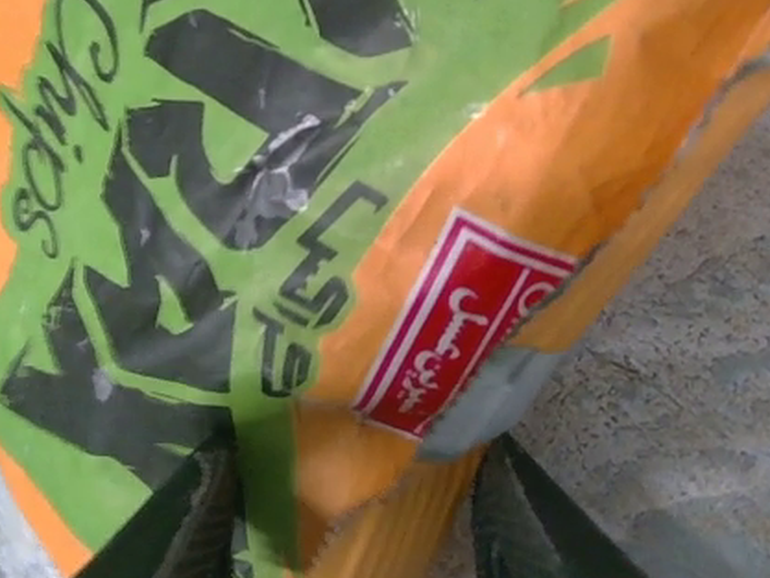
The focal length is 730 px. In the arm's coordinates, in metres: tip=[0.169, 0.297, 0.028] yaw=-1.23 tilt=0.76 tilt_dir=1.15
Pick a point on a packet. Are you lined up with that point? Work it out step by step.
Packet: pixel (307, 82)
Where the gripper would land if lowered straight down: (356, 472)
Gap right in the image ≈ 0.002 m
Gap up in the image ≈ 0.049 m
Image right, in the arm's axes = (cos(yaw), sin(yaw)) = (cos(-1.23), sin(-1.23)) = (0.334, -0.942)
Image up, in the arm's axes = (-sin(yaw), cos(yaw)) = (0.942, 0.334)
Move = gap right × image right + gap up × image up = 0.002 × (0.334, -0.942) + 0.049 × (0.942, 0.334) = (0.047, 0.014) m
Goal = tip + move = (0.169, 0.297) + (0.047, 0.014) = (0.216, 0.311) m
Length of the move = √(0.047² + 0.014²) = 0.049 m
Lined up (within 0.02 m)? 0.049 ≥ 0.02, so no
